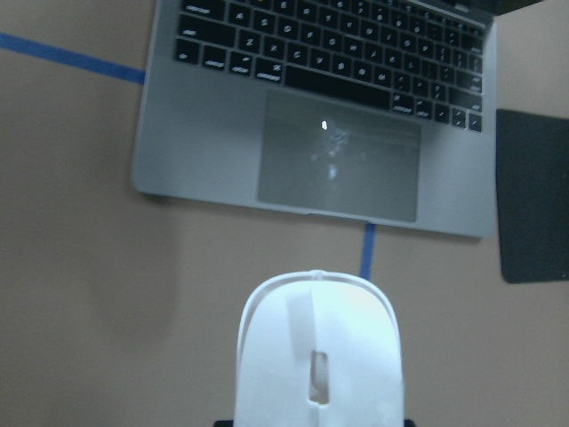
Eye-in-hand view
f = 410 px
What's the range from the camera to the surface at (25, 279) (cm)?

24.6

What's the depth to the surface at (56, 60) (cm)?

26.4

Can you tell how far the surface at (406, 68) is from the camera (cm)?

35.3

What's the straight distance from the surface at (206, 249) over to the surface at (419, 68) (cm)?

23.9

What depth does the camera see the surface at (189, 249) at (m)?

0.282

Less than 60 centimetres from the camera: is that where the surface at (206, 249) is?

Yes.

